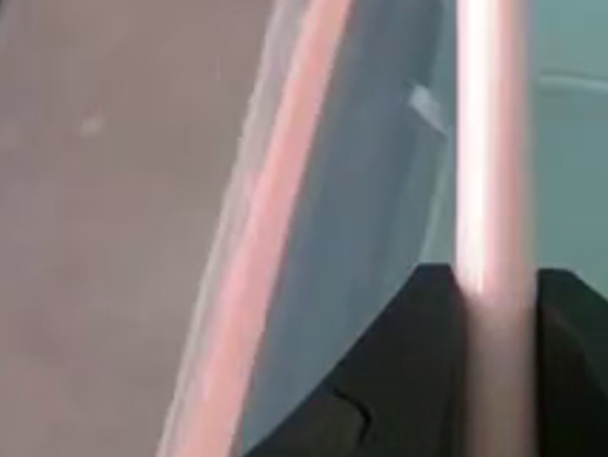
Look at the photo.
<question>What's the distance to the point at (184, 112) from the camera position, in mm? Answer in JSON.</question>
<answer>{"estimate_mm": 1310}</answer>
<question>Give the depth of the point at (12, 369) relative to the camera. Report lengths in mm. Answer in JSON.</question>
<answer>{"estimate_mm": 1341}</answer>
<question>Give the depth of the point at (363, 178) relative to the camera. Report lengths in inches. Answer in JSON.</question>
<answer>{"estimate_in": 8.6}</answer>
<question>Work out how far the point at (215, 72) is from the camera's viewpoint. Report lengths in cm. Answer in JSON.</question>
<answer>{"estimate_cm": 130.1}</answer>
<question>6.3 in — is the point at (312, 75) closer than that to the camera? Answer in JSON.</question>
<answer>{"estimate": false}</answer>
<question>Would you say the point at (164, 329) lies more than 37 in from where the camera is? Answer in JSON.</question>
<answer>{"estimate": true}</answer>
